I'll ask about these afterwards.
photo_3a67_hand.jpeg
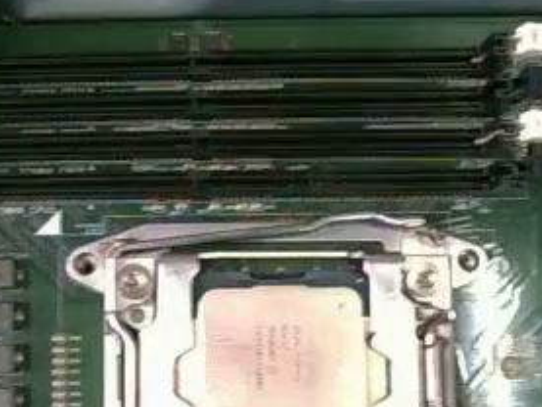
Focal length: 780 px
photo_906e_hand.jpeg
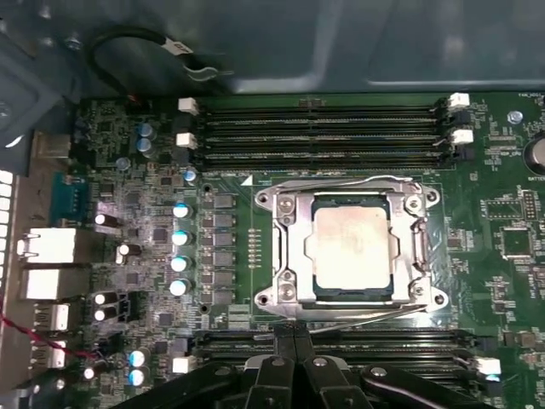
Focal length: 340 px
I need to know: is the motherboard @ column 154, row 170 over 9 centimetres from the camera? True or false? True.
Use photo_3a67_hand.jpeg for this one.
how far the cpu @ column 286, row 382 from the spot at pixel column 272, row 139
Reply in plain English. The spot at pixel column 272, row 139 lies at a distance from the cpu @ column 286, row 382 of about 5.9 centimetres.
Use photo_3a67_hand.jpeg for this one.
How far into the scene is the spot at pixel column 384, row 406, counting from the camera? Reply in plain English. The spot at pixel column 384, row 406 appears at a camera distance of 18.1 centimetres.
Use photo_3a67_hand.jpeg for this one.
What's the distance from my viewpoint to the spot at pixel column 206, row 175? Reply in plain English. Seen from the camera, the spot at pixel column 206, row 175 lies at a depth of 19.2 centimetres.
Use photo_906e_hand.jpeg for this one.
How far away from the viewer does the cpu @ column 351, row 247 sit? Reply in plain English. Relative to the camera, the cpu @ column 351, row 247 sits at a depth of 17.7 centimetres.
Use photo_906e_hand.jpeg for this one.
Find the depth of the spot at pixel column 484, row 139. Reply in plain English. The spot at pixel column 484, row 139 lies at roughly 19.3 centimetres from the camera.
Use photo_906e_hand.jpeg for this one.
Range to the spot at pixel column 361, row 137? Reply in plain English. From the lens, the spot at pixel column 361, row 137 is about 19.4 centimetres away.
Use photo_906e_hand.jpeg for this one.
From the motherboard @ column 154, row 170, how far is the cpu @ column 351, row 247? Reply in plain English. Measured in 3D, the distance from the motherboard @ column 154, row 170 to the cpu @ column 351, row 247 is 11.9 centimetres.
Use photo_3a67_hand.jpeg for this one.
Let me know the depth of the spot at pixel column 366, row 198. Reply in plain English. The camera is separated from the spot at pixel column 366, row 198 by 19.7 centimetres.
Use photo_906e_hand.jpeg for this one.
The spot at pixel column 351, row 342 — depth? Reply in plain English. By my estimate, the spot at pixel column 351, row 342 is 17.5 centimetres from the camera.
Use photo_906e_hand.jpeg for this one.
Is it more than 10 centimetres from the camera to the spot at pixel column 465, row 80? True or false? True.
